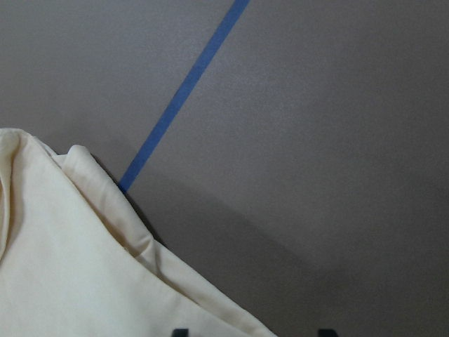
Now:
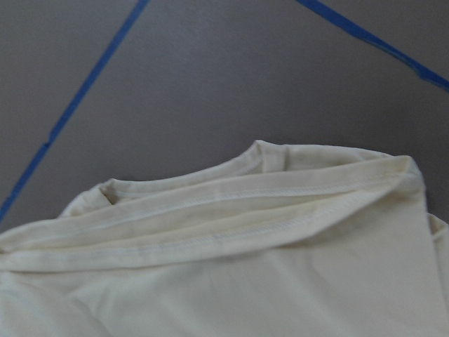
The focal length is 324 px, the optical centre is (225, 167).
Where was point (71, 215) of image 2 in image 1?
out of view
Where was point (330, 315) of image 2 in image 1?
out of view
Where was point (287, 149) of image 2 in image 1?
out of view
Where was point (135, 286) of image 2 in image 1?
out of view
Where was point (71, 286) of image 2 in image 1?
out of view
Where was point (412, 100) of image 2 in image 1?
out of view
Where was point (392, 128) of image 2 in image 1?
out of view
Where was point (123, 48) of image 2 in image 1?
[186, 107]
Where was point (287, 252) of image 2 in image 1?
out of view
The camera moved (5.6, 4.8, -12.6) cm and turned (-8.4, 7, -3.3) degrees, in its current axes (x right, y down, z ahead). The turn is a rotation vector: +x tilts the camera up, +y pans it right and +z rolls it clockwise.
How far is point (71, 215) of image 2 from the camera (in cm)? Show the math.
Match in image 1: out of view, so can't triangulate
Estimated depth ≈ 33.3 cm
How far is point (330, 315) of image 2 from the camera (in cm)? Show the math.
Match in image 1: out of view, so can't triangulate
Estimated depth ≈ 26.8 cm
